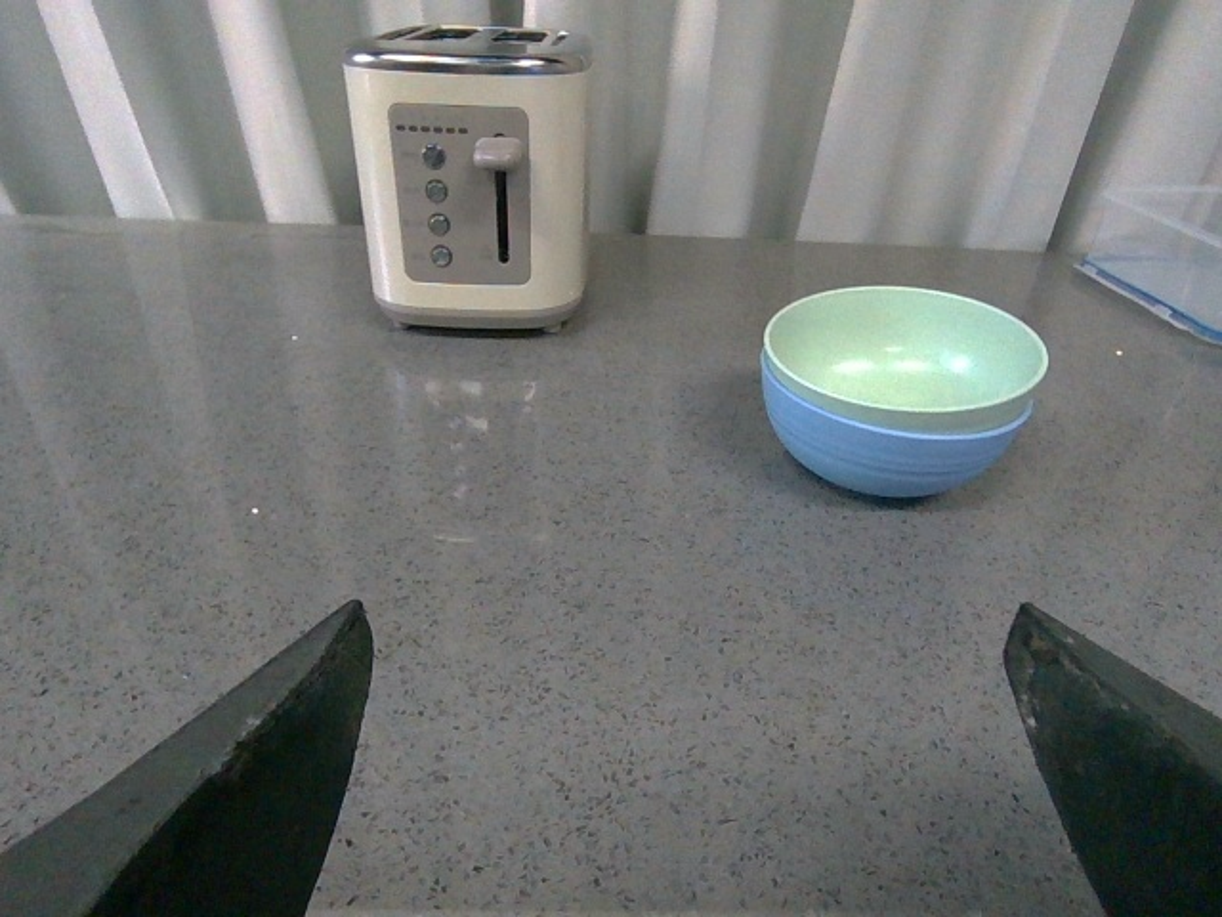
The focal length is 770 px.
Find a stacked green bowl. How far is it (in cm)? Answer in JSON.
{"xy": [904, 356], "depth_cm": 44.3}
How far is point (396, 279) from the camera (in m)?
0.511
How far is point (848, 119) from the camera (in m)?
0.709
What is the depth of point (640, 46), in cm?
68.9
